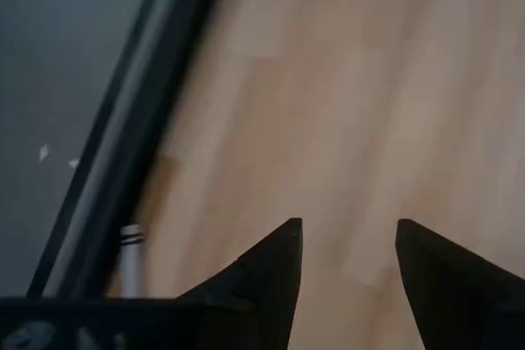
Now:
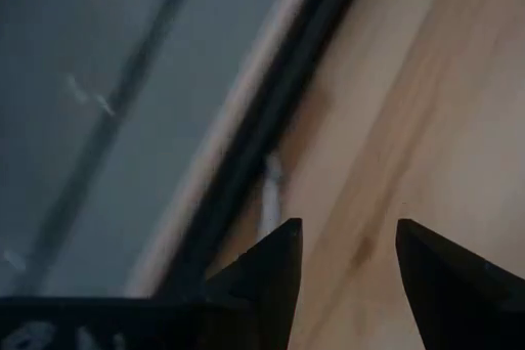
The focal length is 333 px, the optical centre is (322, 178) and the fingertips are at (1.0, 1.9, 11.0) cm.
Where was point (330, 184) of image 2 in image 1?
[177, 245]
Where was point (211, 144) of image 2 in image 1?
[76, 221]
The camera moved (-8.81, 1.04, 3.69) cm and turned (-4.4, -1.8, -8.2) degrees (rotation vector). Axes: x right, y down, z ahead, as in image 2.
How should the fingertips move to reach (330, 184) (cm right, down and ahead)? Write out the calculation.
Same point in image 1: (177, 245)
Lens distortion: small
With the camera's turn undone = (177, 245) rotated by (4.4, 1.8, 8.2) degrees = (185, 198)
Shift in x = 185 - 330 = -145 px
Pixels from centre = 185 - 322 = -137 px
Depth = (focal length * move right - pixels from centre * move ahead) / shift = (333 * (-8.81) - (-137) * 3.69) / (-145) = (-2933.73 - (-505.53)) / (-145) = -2428.2 / (-145) = 16.7 cm
Right of the camera = (x - centre x) * depth / focal length = (330 - 322) * 16.7 / 333 = 0.4 cm
Down from the camera = (y - centre y) * depth / focal length = (184 - 178) * 16.7 / 333 = 0.3 cm
Offset = (right, down, depth) - fingertips = (0.4, 0.3, 16.7) - (1.0, 1.9, 11.0) = (-0.6, -1.6, 5.7) cm
Between the fingers? no
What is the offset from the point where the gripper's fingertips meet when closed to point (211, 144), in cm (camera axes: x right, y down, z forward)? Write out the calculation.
Same point in image 1: (76, 221)
Lens distortion: small
With the camera's turn undone = (76, 221) rotated by (4.4, 1.8, 8.2) degrees = (91, 161)
Shift in x = 91 - 211 = -120 px
Pixels from centre = 91 - 322 = -231 px
Depth = (focal length * move right - pixels from centre * move ahead) / shift = (333 * (-8.81) - (-231) * 3.69) / (-120) = (-2933.73 - (-852.39)) / (-120) = -2081.34 / (-120) = 17.3 cm
Right of the camera = (x - centre x) * depth / focal length = (211 - 322) * 17.3 / 333 = -5.8 cm
Down from the camera = (y - centre y) * depth / focal length = (144 - 178) * 17.3 / 333 = -1.8 cm
Offset = (right, down, depth) - fingertips = (-5.8, -1.8, 17.3) - (1.0, 1.9, 11.0) = (-6.8, -3.7, 6.3) cm
Between the fingers? no
